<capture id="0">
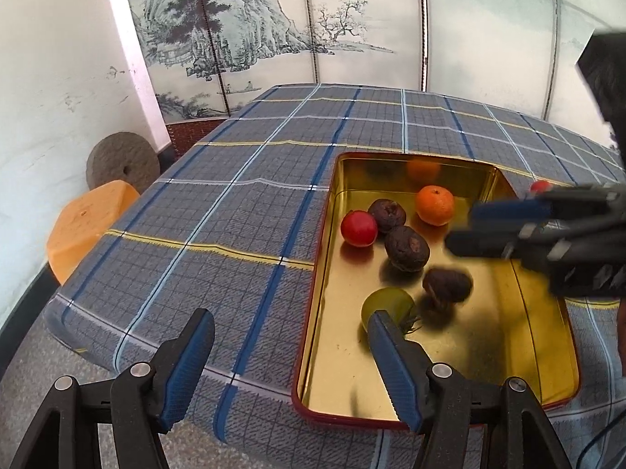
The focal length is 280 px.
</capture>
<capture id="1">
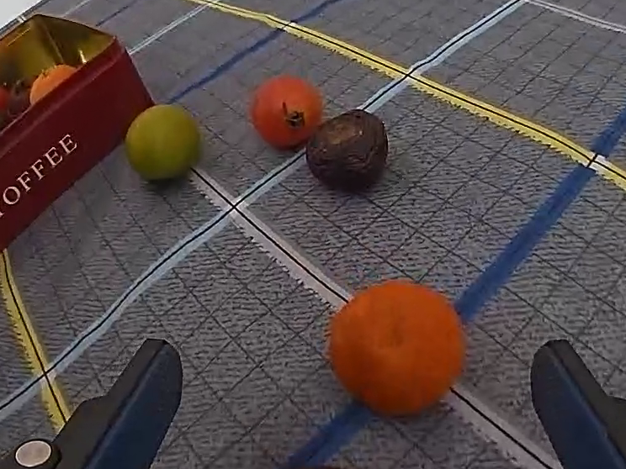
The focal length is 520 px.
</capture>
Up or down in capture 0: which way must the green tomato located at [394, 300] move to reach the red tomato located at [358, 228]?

up

